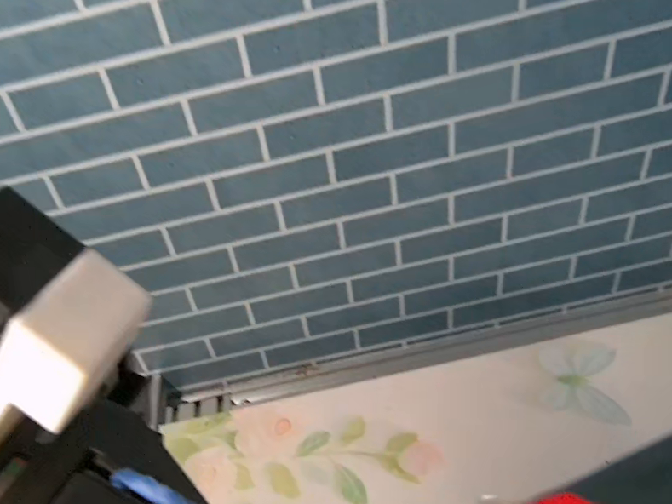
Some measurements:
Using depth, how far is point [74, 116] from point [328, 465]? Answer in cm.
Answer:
41.1 cm
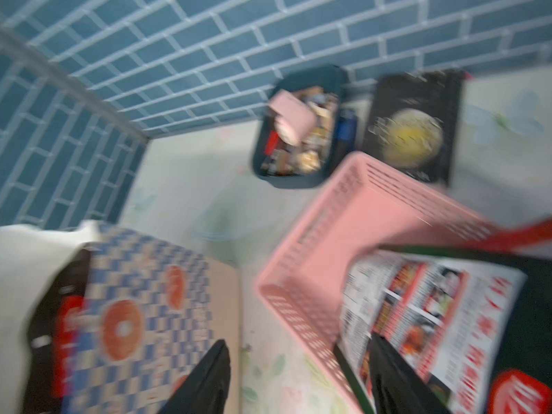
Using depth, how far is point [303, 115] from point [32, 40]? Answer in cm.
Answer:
67.8 cm
